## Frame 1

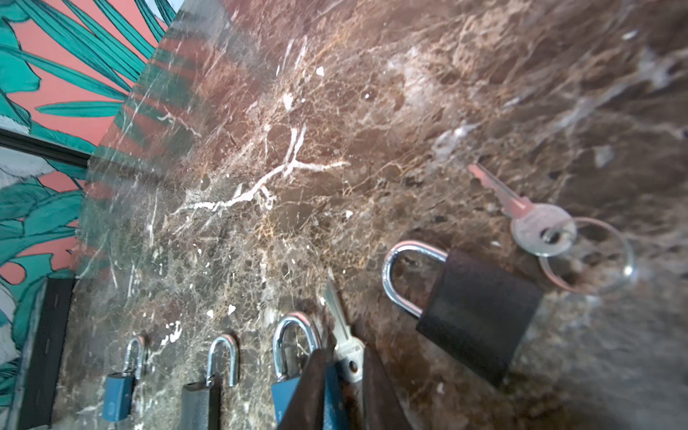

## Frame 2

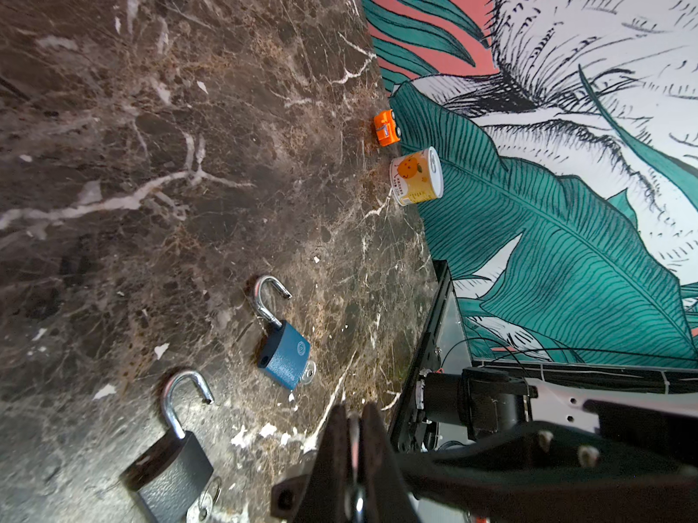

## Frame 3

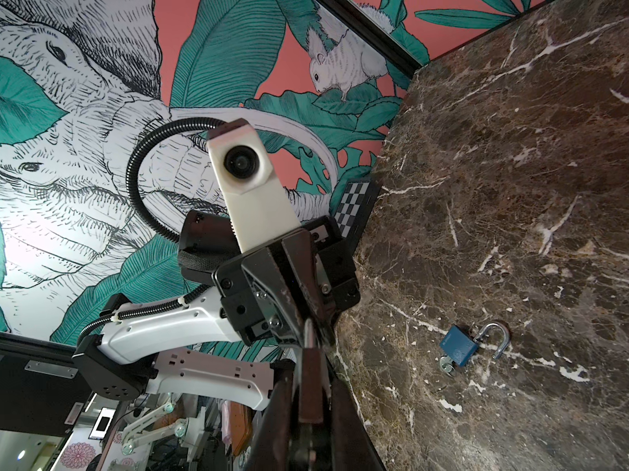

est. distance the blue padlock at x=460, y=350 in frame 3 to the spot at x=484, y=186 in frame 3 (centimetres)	23.2
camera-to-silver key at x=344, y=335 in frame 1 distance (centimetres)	11.4
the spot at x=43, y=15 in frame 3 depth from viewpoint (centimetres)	50.9
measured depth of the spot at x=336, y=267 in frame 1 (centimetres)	12.5
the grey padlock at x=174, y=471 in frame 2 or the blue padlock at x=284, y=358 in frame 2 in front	grey padlock
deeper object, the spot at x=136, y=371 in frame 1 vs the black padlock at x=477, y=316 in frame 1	spot at x=136, y=371 in frame 1
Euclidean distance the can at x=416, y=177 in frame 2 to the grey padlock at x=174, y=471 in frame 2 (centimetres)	40.4
